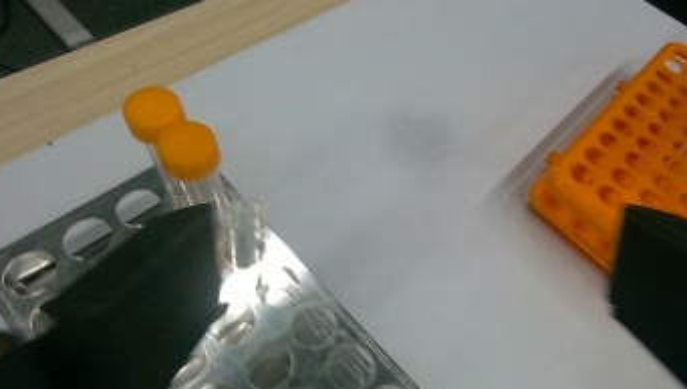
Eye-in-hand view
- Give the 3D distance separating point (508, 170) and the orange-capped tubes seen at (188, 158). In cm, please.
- 26 centimeters.
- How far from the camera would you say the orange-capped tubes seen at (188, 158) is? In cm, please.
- 16 centimeters.
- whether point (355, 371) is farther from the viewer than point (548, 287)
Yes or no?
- No.
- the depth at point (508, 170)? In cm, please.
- 34 centimeters.
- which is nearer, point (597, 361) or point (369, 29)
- Point (597, 361).
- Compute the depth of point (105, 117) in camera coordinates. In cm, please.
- 32 centimeters.
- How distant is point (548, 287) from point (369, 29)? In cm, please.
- 27 centimeters.
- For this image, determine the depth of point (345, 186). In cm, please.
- 31 centimeters.
